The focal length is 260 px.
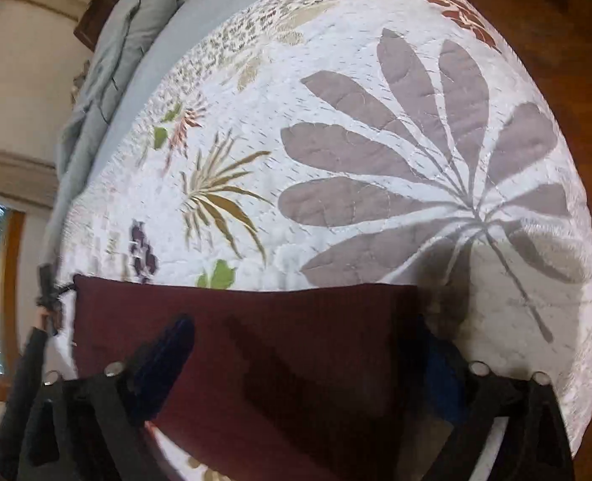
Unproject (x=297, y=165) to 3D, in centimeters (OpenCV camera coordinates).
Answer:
(0.1, -4.4, 14.8)

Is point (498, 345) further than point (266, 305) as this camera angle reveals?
No

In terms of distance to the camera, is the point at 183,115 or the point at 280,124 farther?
the point at 183,115

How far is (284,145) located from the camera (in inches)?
6.17

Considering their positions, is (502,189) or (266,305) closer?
(502,189)

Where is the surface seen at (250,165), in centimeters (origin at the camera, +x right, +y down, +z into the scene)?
(-3.1, -5.1, 16.9)

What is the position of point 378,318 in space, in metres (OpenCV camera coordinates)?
(0.035, 0.033, 0.102)

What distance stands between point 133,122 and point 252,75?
0.476 m

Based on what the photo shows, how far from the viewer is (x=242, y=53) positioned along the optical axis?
0.221m

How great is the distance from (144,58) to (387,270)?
1.155 metres

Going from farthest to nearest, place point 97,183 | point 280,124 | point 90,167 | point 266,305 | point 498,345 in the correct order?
point 90,167 → point 97,183 → point 280,124 → point 266,305 → point 498,345

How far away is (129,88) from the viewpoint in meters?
0.727

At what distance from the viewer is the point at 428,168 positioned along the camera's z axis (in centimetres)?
10.7

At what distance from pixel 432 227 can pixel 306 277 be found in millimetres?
67

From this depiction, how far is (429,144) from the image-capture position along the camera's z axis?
0.108 metres

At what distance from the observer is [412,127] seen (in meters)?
0.114

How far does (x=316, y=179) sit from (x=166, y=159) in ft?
0.681

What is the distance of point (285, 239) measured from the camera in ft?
0.469

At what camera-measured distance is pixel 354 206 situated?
0.125 metres

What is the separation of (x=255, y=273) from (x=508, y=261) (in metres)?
0.133

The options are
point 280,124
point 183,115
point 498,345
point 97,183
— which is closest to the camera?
point 498,345

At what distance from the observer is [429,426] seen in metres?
0.080

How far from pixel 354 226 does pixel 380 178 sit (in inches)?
1.08
